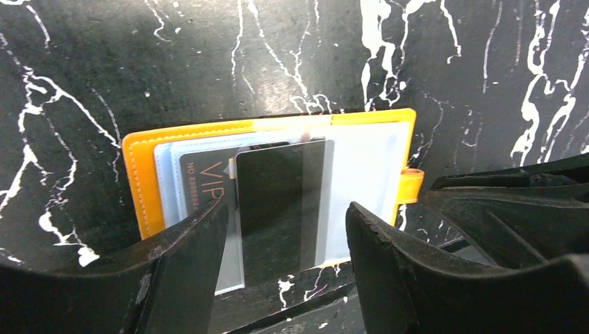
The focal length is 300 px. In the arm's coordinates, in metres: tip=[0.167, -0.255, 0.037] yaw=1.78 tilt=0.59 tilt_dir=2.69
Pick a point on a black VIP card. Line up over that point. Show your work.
Black VIP card: at (278, 170)
Where the gripper would land: (273, 191)
Gap right in the picture ≈ 0.003 m
Gap up in the picture ≈ 0.012 m
Picture right, in the arm's axes = (cos(yaw), sin(yaw)) = (cos(1.78), sin(1.78)) = (-0.208, 0.978)
Picture up, in the arm's axes = (-sin(yaw), cos(yaw)) = (-0.978, -0.208)
Move = gap right × picture right + gap up × picture up = 0.003 × (-0.208, 0.978) + 0.012 × (-0.978, -0.208) = (-0.012, 0.000) m
New position = tip + move = (0.167, -0.255) + (-0.012, 0.000) = (0.155, -0.255) m
Length of the move = √((-0.012)² + 0.000²) = 0.012 m
Lined up before moving (within 0.02 m)? 0.012 < 0.02, so yes
